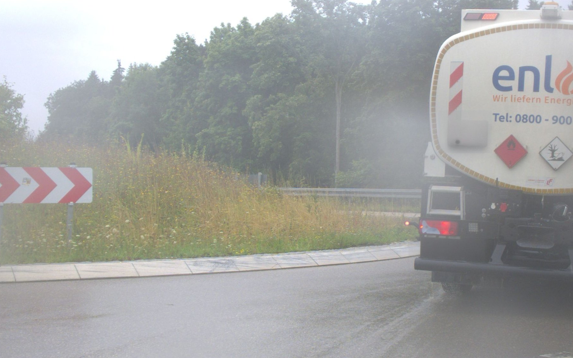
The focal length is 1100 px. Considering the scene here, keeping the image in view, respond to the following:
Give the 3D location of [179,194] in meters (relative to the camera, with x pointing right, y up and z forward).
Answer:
(-1.53, -0.22, 15.70)

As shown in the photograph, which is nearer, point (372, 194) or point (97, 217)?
point (372, 194)

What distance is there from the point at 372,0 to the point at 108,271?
21.0 feet

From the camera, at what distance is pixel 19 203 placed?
1521cm

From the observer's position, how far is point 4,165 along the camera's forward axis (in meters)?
15.3

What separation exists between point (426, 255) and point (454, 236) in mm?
386

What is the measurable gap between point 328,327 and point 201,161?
5528 millimetres

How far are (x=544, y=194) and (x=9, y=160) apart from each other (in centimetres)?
792

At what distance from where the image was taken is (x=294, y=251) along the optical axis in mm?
16537

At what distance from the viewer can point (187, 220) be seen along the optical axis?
51.6ft

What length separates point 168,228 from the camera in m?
15.6

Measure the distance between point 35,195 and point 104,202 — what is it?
101cm

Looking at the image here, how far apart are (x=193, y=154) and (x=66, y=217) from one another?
2023 mm

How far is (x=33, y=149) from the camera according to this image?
15.5 m

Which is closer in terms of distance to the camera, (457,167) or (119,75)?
(457,167)

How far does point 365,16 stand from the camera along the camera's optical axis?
435 inches

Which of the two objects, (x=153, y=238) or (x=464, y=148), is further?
(x=153, y=238)

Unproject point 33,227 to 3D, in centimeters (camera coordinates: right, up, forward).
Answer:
(-358, -69, 1550)

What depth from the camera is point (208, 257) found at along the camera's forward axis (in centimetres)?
1556

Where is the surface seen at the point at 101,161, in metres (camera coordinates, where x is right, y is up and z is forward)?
(-2.66, 0.25, 15.78)

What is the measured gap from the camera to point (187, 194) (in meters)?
15.7
